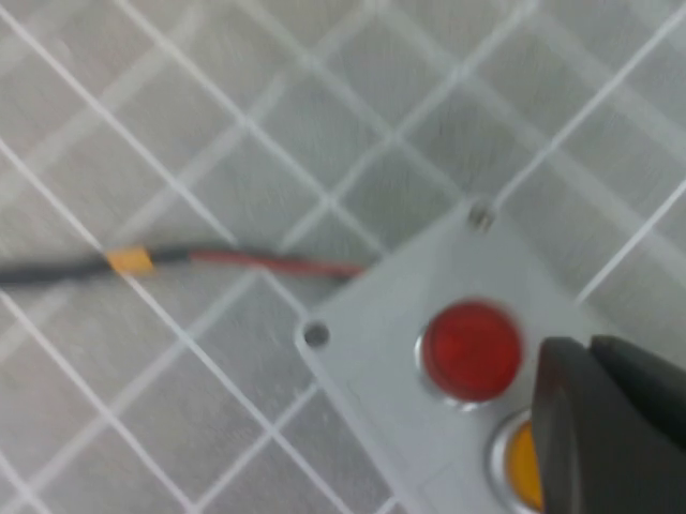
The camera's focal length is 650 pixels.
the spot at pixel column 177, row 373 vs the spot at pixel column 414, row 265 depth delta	6.3 cm.
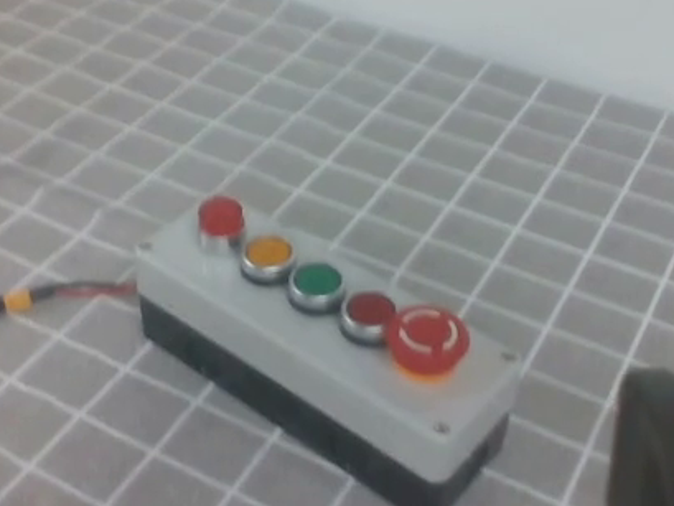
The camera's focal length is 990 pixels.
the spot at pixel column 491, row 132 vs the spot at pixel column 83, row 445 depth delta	24.0 cm.
